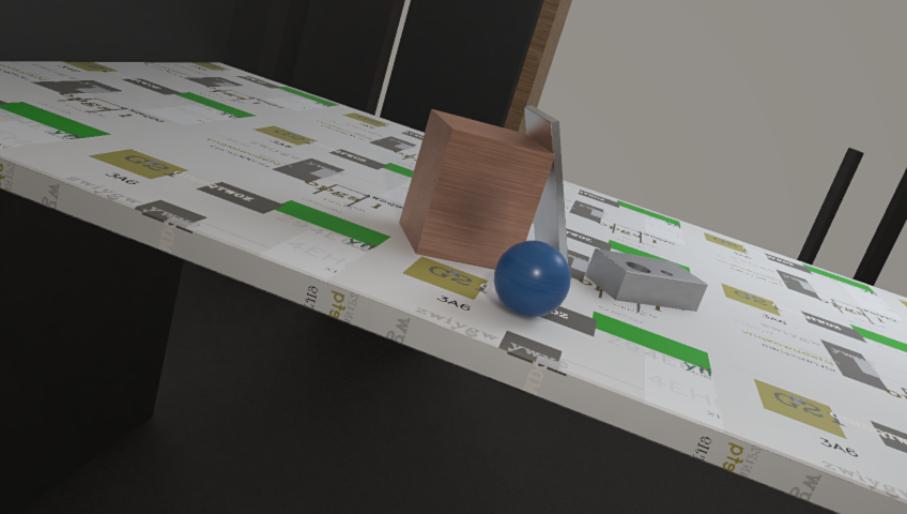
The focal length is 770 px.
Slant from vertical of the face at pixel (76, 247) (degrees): 0°
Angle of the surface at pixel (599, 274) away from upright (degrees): 0°
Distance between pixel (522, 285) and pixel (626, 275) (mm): 194 millimeters
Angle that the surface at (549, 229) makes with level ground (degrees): 66°
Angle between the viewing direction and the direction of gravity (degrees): 73°
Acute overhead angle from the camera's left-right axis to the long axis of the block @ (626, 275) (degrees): 22°
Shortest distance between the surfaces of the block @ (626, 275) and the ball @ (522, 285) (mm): 128 millimeters
